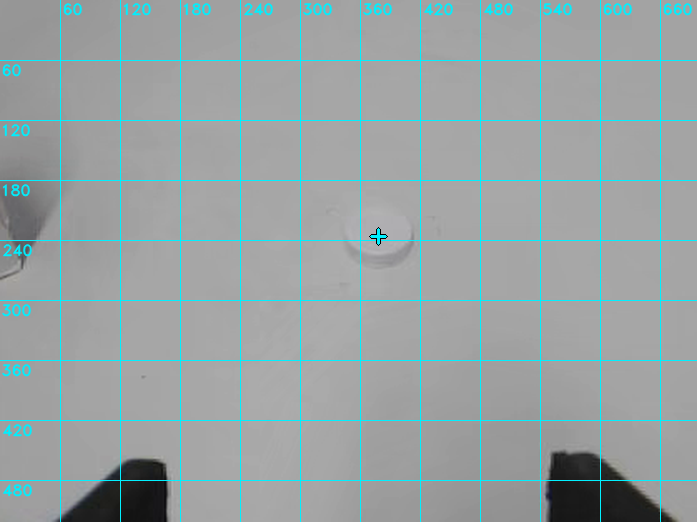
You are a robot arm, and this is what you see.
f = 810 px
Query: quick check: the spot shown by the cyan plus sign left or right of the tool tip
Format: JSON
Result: {"result": "right"}
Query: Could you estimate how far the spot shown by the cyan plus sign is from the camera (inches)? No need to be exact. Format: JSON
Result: {"result_in": 18}
